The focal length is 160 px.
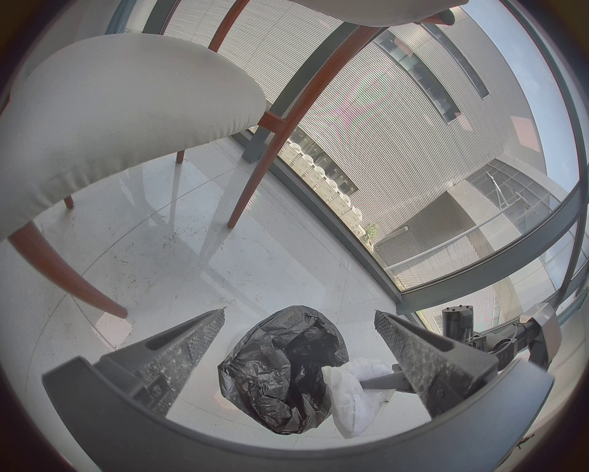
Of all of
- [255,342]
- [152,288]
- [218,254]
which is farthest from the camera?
[218,254]

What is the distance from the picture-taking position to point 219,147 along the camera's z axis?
2.253ft

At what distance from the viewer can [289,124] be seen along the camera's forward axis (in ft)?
0.797

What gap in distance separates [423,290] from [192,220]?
4.661 feet

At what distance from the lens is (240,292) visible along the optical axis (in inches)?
18.57

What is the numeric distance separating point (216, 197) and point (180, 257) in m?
0.269

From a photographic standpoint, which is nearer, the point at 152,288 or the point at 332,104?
the point at 152,288

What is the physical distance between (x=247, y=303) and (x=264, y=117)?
0.485 m

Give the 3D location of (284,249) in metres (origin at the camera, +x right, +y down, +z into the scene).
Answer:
(-0.039, 0.056, 0.672)

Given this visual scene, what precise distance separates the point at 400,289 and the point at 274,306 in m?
1.056

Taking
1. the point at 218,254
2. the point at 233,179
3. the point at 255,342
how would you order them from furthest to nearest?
the point at 233,179
the point at 218,254
the point at 255,342

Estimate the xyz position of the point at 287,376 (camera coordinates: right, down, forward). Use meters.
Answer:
(-0.010, 0.224, 0.206)

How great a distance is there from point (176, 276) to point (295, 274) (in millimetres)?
433

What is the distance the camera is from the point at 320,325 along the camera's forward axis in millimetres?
287

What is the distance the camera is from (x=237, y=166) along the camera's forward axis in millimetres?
713

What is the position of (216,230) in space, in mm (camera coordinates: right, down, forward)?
(-265, -22, 511)

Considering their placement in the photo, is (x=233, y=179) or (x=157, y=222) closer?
(x=157, y=222)

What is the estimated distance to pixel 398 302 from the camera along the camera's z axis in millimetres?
1037

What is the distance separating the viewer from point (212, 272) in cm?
44.1

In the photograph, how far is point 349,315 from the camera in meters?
0.741

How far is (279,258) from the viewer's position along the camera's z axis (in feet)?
2.076

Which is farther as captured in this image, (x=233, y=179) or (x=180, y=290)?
(x=233, y=179)

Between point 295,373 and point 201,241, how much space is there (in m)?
0.441
